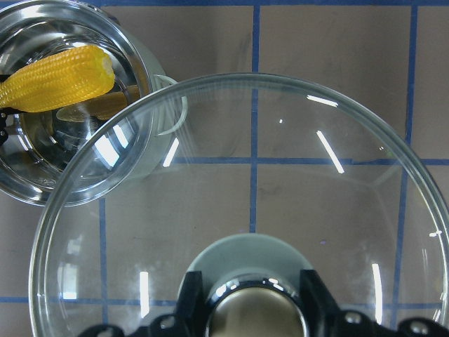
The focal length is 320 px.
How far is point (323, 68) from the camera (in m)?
0.490
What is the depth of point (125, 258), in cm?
45.5
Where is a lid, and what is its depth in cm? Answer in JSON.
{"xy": [278, 157], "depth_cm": 48.4}
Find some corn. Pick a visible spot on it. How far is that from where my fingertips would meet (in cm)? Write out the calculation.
Where the fingertips would meet: at (250, 288), depth: about 16.0 cm
Corn: at (75, 75), depth: about 33.6 cm
Forward = object depth - fingertip depth = 33.6 - 16.0 = 17.6 cm
Right of the fingertips: about -17.0 cm
Down from the fingertips: about -15.4 cm
Distance = sqrt(forward^2 + right^2 + down^2) = sqrt(17.6^2 + (-17.0)^2 + (-15.4)^2) = 28.9 cm
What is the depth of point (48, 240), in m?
0.189
